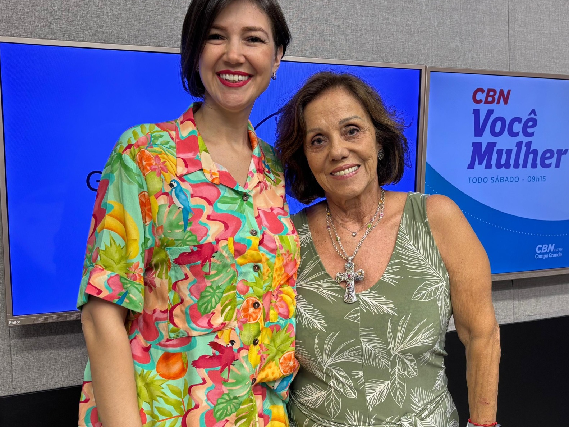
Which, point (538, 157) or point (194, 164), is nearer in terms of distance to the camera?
point (194, 164)

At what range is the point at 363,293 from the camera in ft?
4.58

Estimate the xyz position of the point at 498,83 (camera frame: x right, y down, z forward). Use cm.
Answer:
(77, -47, 236)

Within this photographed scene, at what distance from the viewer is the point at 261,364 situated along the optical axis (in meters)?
1.28

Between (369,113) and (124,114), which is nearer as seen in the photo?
(369,113)

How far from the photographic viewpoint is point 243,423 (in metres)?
1.24

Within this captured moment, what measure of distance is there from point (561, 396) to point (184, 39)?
216 centimetres

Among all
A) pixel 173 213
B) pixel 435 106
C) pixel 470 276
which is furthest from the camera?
pixel 435 106

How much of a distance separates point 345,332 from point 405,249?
0.23 metres

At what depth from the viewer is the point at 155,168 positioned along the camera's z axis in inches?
46.9

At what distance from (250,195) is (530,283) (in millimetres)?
1668

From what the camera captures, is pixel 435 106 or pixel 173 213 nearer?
pixel 173 213

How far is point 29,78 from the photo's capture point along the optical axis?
5.64ft

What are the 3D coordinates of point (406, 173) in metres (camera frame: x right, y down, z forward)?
(0.41, -0.13, 2.21)

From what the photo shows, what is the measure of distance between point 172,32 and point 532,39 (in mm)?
1416

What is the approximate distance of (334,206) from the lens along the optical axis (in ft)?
5.01

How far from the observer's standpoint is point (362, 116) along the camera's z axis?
4.71 feet

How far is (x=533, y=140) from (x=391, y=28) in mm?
693

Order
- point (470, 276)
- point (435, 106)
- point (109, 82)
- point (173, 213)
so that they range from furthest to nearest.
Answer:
point (435, 106) > point (109, 82) > point (470, 276) > point (173, 213)

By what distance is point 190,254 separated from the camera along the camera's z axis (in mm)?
1208

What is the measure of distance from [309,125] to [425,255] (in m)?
0.38

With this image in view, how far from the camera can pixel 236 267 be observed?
123 centimetres

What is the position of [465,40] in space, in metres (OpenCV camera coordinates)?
(0.67, -0.64, 2.42)
